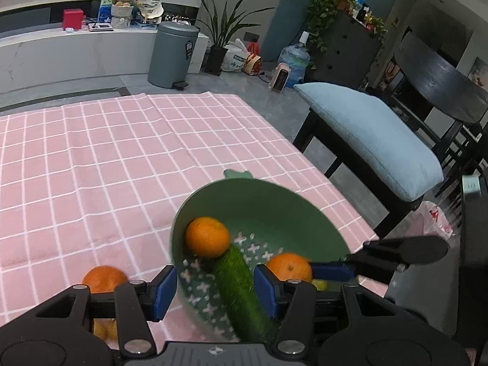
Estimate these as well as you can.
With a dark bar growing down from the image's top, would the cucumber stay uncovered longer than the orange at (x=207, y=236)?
yes
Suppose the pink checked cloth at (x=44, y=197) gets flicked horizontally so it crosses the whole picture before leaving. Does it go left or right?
right
